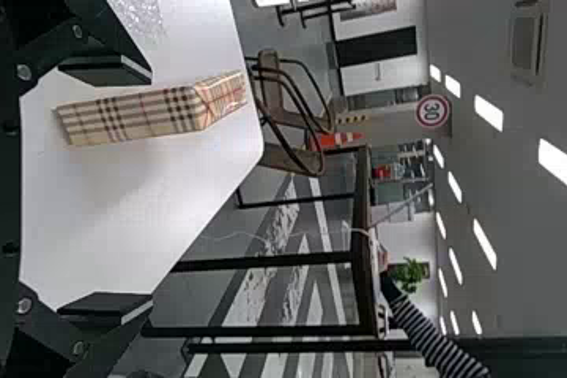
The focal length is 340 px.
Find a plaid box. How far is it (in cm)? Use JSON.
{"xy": [180, 109], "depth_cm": 21.9}
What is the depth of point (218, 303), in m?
2.106
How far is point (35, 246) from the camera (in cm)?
21.6
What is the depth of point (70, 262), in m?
0.238
